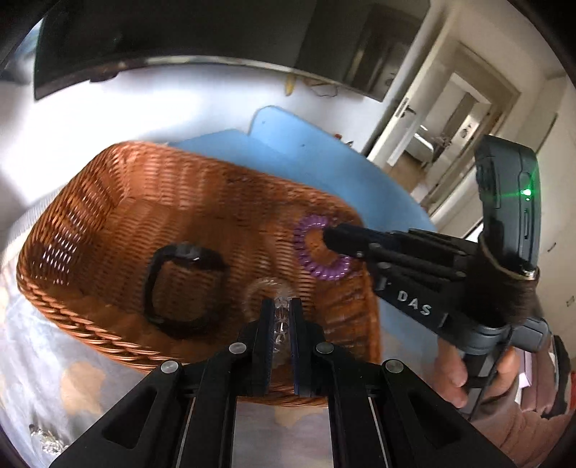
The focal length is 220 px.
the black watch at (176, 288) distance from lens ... 0.16 m
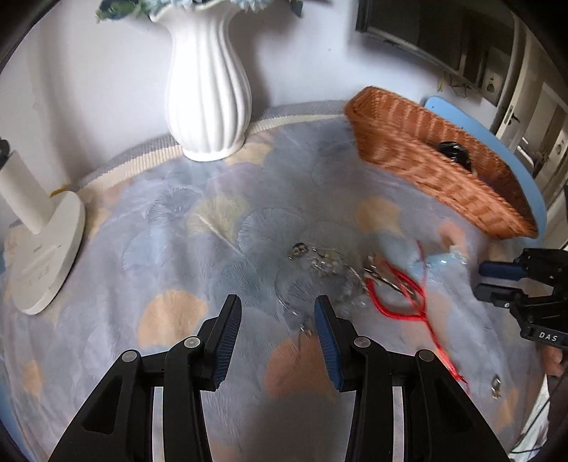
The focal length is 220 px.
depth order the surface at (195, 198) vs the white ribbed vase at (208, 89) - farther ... The surface at (195, 198)
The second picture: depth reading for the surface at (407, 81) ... 0.35 m
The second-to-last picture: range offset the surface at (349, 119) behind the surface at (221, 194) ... 0.64 m
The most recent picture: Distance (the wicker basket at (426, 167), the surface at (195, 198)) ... 0.23 m
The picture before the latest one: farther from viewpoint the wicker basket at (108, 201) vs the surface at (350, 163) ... The surface at (350, 163)
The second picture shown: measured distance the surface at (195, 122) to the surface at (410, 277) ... 0.23 m
